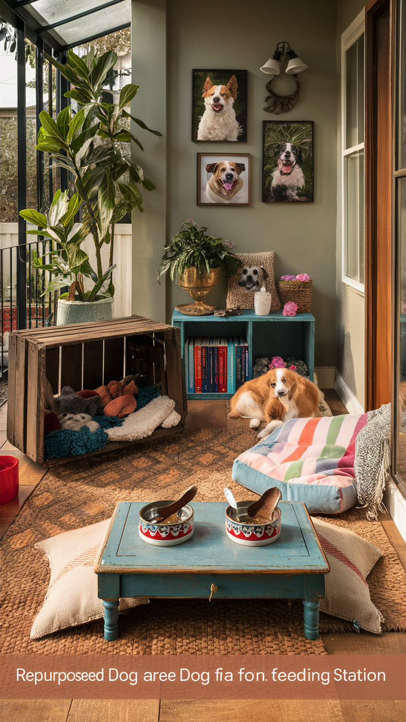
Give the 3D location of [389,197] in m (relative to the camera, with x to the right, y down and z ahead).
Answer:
(0.93, -0.82, 2.83)

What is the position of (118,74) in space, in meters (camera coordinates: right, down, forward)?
(-0.78, -2.63, 5.17)

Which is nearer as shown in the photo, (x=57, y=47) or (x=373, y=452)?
(x=373, y=452)

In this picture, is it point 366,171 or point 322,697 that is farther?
point 366,171

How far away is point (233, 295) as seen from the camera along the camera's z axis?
401 centimetres

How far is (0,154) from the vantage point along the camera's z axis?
392 centimetres

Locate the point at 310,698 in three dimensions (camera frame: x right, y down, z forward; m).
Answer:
(0.26, 0.81, 1.35)

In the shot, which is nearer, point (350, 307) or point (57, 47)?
point (350, 307)

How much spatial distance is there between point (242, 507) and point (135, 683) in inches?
21.2

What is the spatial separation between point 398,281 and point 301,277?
1796mm

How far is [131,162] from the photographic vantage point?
374 centimetres

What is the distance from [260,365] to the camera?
397 cm

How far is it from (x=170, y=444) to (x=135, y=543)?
1.44 meters

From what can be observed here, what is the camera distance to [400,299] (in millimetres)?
2100

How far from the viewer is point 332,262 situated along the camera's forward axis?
406 cm

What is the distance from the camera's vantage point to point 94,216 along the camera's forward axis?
3811 mm

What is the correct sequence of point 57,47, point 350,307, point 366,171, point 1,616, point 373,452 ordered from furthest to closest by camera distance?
point 57,47 > point 350,307 > point 366,171 > point 373,452 > point 1,616

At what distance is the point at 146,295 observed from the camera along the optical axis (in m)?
4.05

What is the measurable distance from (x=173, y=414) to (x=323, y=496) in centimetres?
112

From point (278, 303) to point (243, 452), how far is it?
144cm

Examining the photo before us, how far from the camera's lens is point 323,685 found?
1.39m

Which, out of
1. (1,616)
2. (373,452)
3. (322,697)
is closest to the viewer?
(322,697)

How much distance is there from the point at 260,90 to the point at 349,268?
1.39 metres
